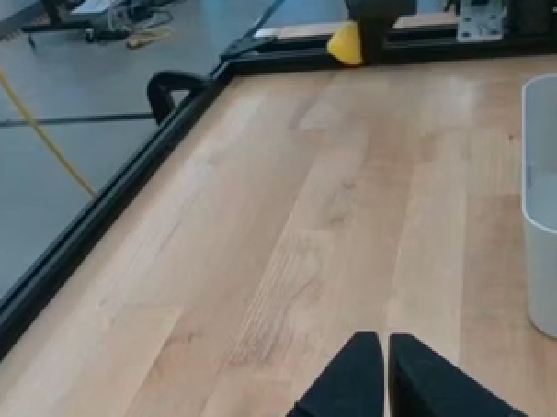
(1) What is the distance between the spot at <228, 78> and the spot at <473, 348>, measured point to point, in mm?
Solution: Approx. 541 mm
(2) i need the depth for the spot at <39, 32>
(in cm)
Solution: Approx. 516 cm
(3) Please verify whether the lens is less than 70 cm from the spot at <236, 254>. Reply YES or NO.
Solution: YES
